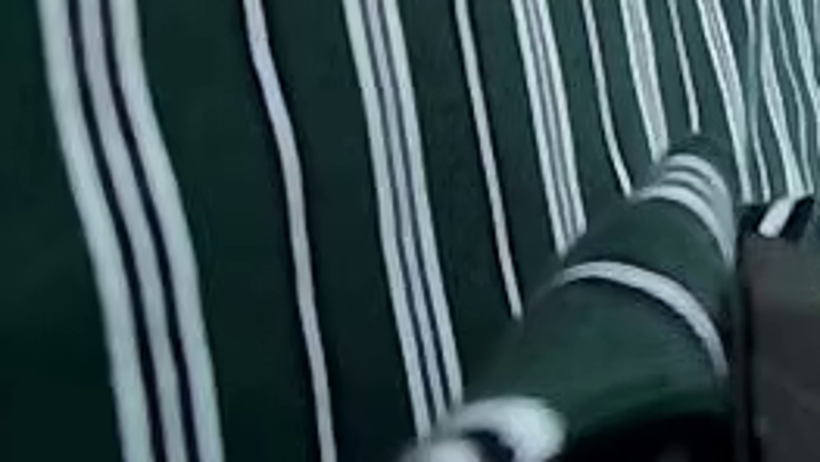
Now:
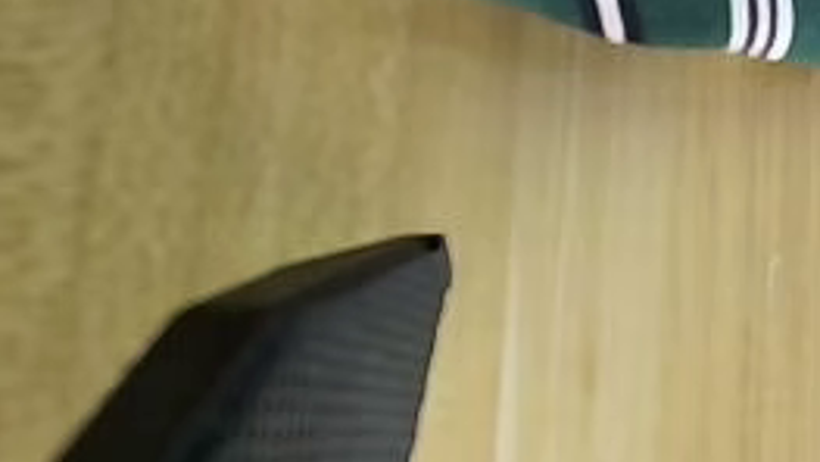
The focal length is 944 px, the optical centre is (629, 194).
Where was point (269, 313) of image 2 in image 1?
on the gripper
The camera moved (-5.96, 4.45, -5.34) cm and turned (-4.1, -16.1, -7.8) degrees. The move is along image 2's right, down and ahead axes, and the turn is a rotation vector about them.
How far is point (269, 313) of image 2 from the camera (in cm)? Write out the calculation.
Same point in image 1: it moves with the camera, so can't triangulate
Depth by eye ≈ 7.1 cm
